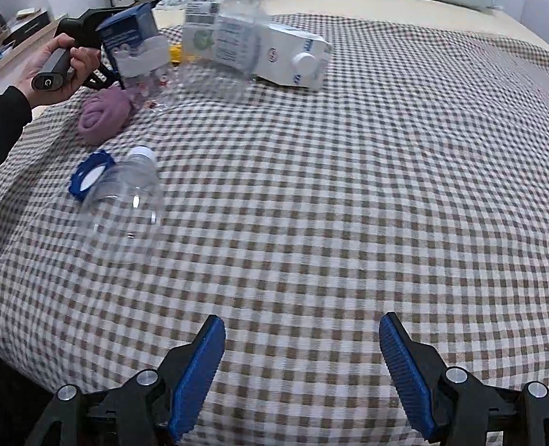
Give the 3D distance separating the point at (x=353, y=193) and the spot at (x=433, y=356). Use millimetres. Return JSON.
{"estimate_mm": 161}

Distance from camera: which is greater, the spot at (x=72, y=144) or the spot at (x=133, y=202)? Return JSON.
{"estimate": "spot at (x=72, y=144)"}

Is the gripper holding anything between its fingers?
No, there is nothing between the gripper's fingers.

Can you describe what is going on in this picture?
Two dark gripper fingers reach in from the bottom edge over a mostly empty cloth-covered surface. A clear plastic container, a blue-and-white round item, a purplish object and several boxes or bottles are gathered toward the upper left. At the left edge, a person's hand is holding something black.

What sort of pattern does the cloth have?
It has a small dark-and-light checked pattern.

